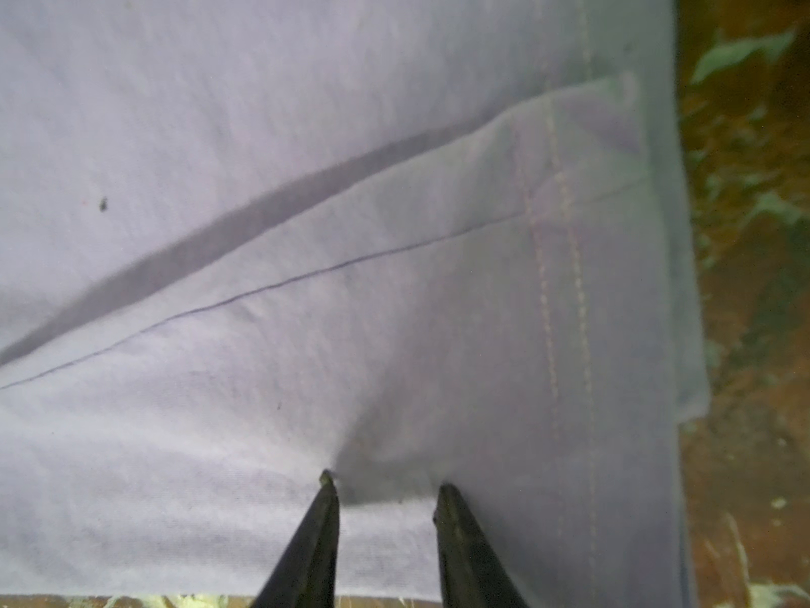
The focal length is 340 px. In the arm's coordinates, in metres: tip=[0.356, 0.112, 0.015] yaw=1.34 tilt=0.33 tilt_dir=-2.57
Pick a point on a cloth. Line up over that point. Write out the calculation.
Cloth: pixel (377, 309)
Going straight down, the gripper lands at: (382, 494)
Offset right in the picture ≈ -0.001 m
Offset up in the picture ≈ 0.051 m
Picture right, in the arm's axes = (cos(yaw), sin(yaw)) = (cos(1.34), sin(1.34)) = (0.229, 0.973)
Picture up, in the arm's axes = (-sin(yaw), cos(yaw)) = (-0.973, 0.229)
Move = offset right · picture right + offset up · picture up = -0.001 · (0.229, 0.973) + 0.051 · (-0.973, 0.229) = (-0.050, 0.011) m
Goal = tip + move = (0.356, 0.112) + (-0.050, 0.011) = (0.306, 0.123) m
Distance to move = √((-0.050)² + 0.011²) = 0.051 m
Lined up before moving (within 0.02 m)? 0.051 ≥ 0.02, so no
